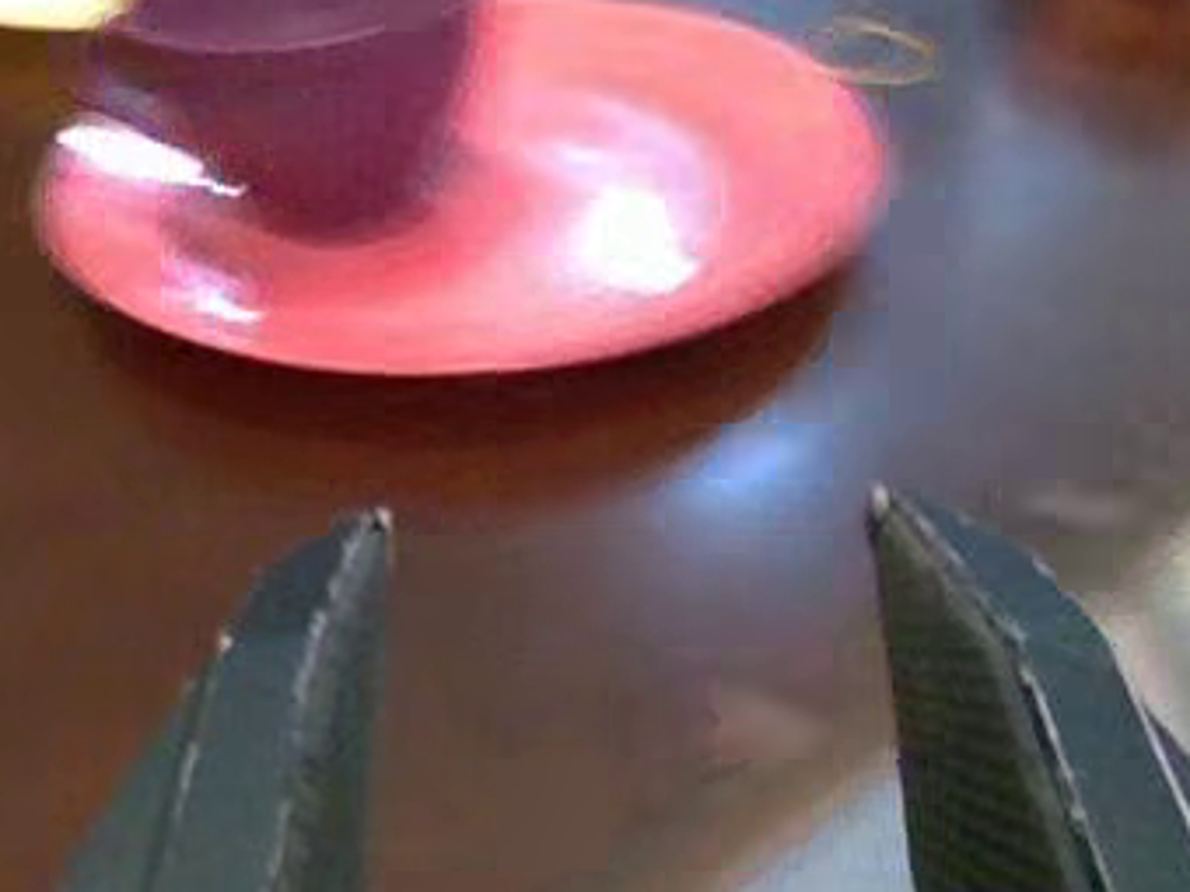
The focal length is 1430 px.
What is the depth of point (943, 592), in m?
0.092
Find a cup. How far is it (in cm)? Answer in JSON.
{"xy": [299, 50], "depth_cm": 31.9}
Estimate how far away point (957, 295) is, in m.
0.342
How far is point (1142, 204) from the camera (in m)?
0.371
